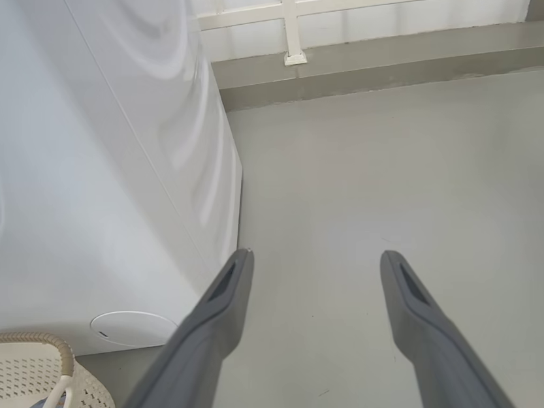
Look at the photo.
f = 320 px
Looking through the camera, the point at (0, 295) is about 367 millimetres away.
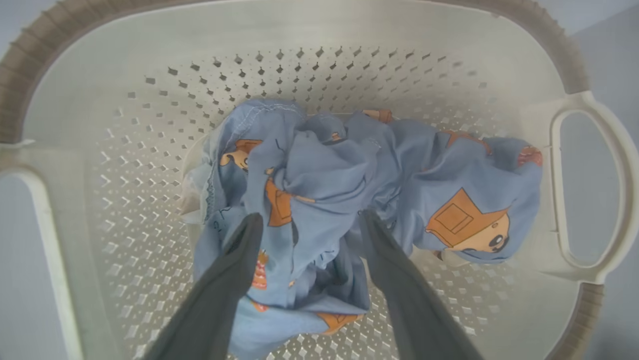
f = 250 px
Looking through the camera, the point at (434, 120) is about 206 millimetres away.
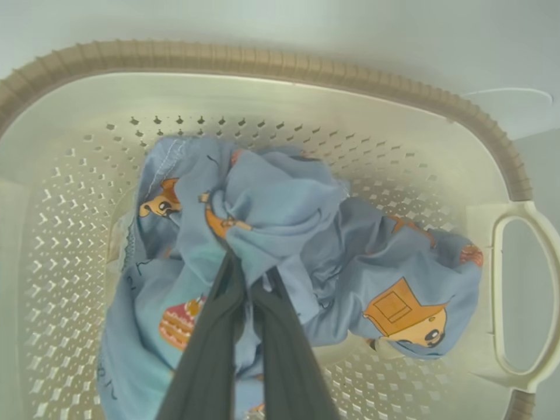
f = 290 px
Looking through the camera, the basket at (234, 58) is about 127 millimetres away.
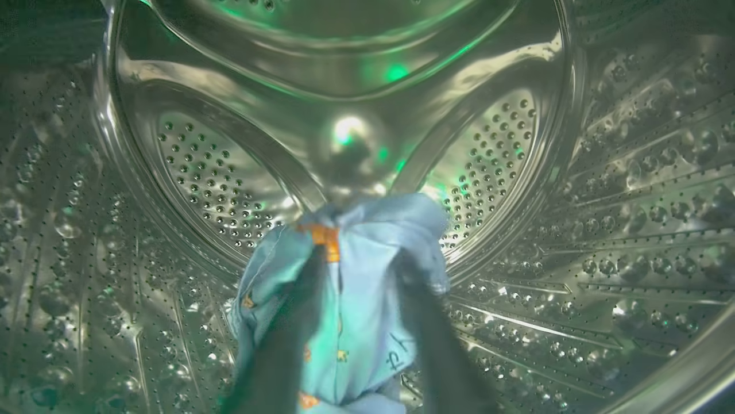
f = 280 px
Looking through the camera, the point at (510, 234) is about 357 millimetres away.
